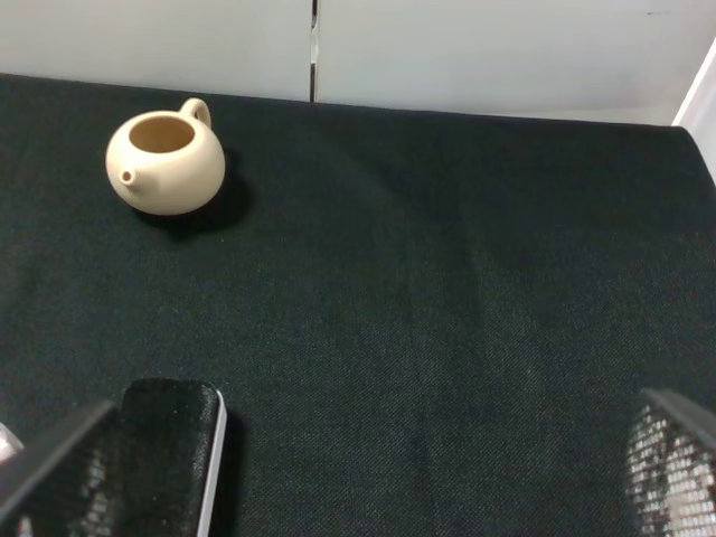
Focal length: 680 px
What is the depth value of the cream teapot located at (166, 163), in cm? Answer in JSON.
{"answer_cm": 48.3}
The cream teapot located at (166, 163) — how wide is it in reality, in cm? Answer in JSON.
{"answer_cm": 8.4}
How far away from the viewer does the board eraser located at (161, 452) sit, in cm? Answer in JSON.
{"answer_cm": 36.5}
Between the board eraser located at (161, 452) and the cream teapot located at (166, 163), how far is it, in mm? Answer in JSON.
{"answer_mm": 211}
